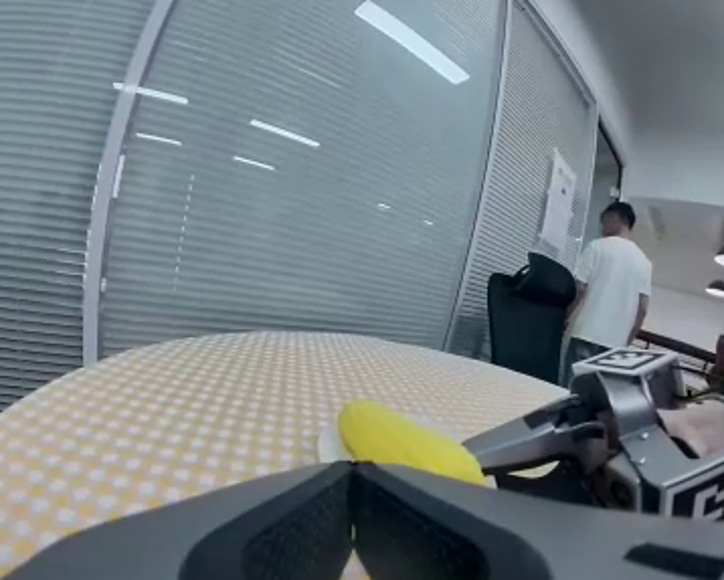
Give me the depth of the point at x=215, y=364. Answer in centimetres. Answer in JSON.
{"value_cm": 39.0}
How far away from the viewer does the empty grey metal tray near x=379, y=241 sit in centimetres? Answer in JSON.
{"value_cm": null}
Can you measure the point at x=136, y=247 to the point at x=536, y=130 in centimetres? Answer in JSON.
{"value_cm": 155.1}
